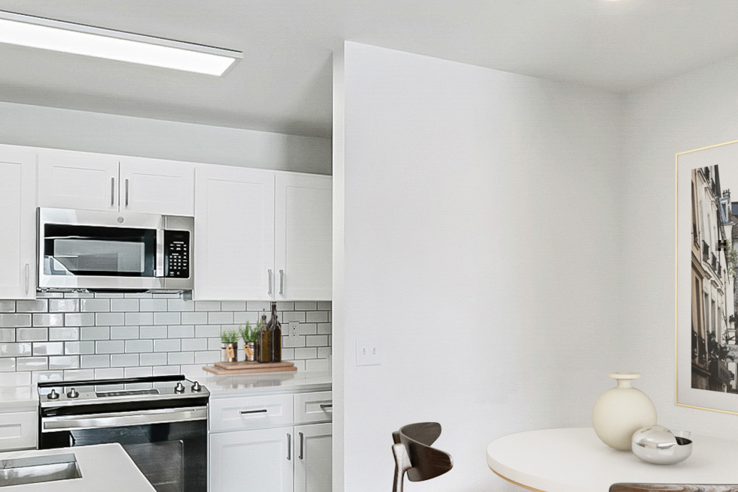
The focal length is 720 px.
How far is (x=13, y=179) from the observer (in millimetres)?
3802

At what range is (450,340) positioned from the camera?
10.3ft

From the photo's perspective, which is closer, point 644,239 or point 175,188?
point 644,239

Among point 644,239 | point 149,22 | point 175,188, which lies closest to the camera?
point 149,22

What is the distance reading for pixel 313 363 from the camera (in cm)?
474

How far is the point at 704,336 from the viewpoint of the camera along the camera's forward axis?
121 inches

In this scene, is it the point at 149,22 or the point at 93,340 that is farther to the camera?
the point at 93,340

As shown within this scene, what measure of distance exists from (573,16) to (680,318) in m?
1.48

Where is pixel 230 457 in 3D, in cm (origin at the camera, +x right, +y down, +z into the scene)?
(-71, 112, 379)

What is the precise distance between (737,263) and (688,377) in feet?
1.95

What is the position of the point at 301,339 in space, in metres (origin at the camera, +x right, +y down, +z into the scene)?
(-0.43, 0.63, 4.77)

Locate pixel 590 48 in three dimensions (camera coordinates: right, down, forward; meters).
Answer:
(0.95, -0.83, 3.01)

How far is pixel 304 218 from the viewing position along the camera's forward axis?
4.42m

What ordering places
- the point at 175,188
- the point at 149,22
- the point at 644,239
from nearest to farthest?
the point at 149,22, the point at 644,239, the point at 175,188

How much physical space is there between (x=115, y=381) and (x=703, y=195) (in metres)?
3.20

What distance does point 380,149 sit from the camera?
304 centimetres

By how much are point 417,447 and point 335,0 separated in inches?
62.2

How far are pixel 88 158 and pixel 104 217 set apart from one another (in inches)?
12.6

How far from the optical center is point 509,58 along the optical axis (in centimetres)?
317

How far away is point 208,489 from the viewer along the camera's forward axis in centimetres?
371

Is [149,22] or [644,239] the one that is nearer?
[149,22]

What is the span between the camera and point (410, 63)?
3.13 metres

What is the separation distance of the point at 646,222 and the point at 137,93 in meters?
2.68
